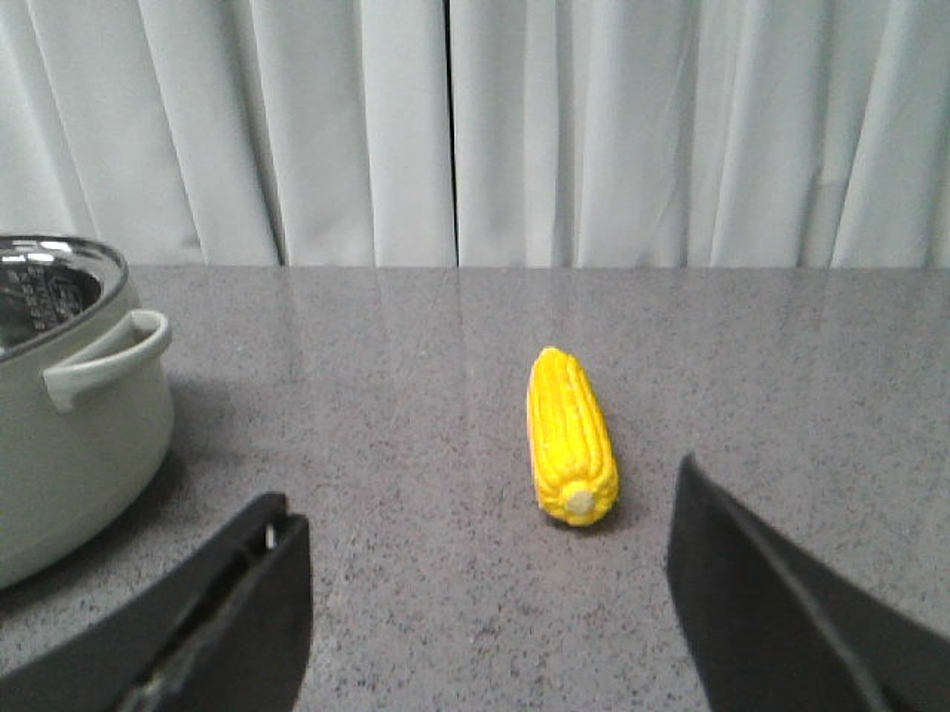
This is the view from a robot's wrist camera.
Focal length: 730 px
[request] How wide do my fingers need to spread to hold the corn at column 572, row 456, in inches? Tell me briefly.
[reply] The corn at column 572, row 456 is roughly 2 in across.
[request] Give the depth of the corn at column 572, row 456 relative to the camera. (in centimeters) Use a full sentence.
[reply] Seen from the camera, the corn at column 572, row 456 lies at a depth of 41 cm.
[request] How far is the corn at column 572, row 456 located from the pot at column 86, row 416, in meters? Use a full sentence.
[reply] The corn at column 572, row 456 and the pot at column 86, row 416 sit about 0.26 m from each other.
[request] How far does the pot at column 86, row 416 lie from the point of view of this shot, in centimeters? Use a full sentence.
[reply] The camera is separated from the pot at column 86, row 416 by 38 cm.
